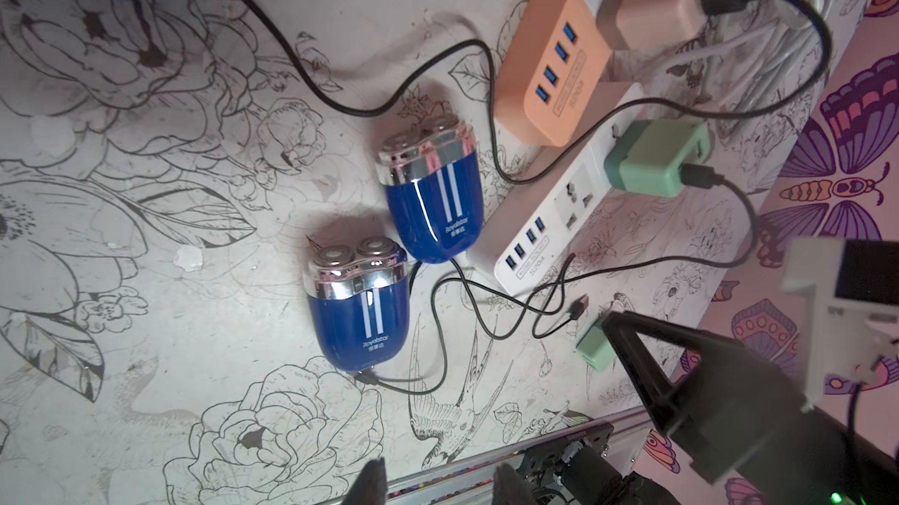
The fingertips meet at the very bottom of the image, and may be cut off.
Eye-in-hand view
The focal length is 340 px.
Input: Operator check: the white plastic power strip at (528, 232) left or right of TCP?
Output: right
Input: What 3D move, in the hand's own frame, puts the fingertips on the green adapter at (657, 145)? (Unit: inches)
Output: right: 5.5; up: 2.7; forward: 6.7
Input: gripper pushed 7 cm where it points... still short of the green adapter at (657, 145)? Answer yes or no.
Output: Yes
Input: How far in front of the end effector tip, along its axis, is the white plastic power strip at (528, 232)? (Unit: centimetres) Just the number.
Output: 16.3
